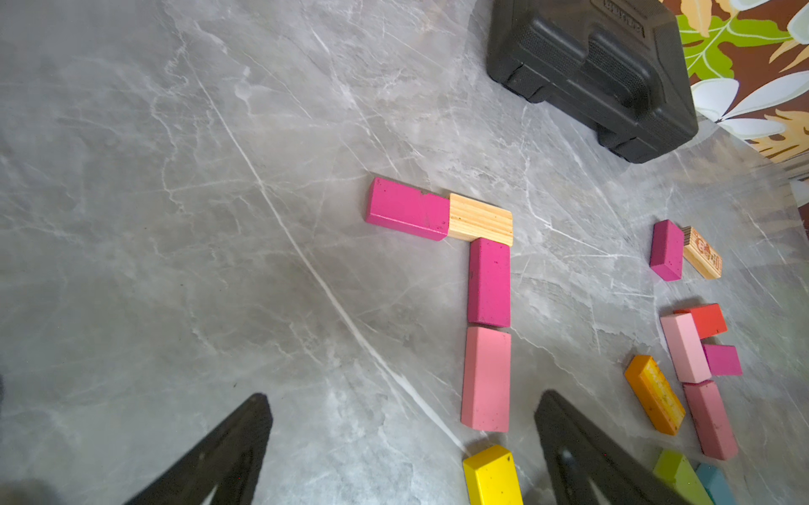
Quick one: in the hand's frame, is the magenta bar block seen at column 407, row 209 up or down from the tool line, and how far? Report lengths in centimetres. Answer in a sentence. In the end effector's frame, the vertical correction needed to align with the magenta bar block seen at column 407, row 209 is 2 cm up.
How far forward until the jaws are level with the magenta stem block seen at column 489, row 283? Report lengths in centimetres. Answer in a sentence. For the fingertips to be even with the magenta stem block seen at column 489, row 283, the arm must advance 12 cm.
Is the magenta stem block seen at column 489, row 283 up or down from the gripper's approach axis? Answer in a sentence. In the end effector's frame, pointing straight at the magenta stem block seen at column 489, row 283 requires the gripper to move down.
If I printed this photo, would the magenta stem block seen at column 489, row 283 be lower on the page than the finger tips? No.
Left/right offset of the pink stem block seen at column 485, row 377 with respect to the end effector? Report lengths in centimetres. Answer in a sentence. Measured left/right from the fingertips, the pink stem block seen at column 485, row 377 sits 6 cm to the right.
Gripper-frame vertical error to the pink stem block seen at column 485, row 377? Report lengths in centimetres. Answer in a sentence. The gripper's vertical error to the pink stem block seen at column 485, row 377, expressed in its own frame, is 7 cm down.
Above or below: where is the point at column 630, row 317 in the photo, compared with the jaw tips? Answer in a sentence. The point at column 630, row 317 appears above the jaw tips in the photo.
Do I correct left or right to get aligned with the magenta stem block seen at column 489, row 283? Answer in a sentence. With the gripper as reference, the magenta stem block seen at column 489, row 283 sits to the right.
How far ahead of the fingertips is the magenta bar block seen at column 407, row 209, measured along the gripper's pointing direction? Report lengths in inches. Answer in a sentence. In the pointing direction, the distance still to close between the jaws and the magenta bar block seen at column 407, row 209 is 5 in.
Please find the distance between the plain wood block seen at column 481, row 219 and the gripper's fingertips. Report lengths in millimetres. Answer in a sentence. Measured at the fingertips, my distance to the plain wood block seen at column 481, row 219 is 161 mm.
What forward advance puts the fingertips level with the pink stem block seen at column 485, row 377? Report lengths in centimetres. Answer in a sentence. Along where the gripper points, the separation between its tips and the pink stem block seen at column 485, row 377 is 7 cm.
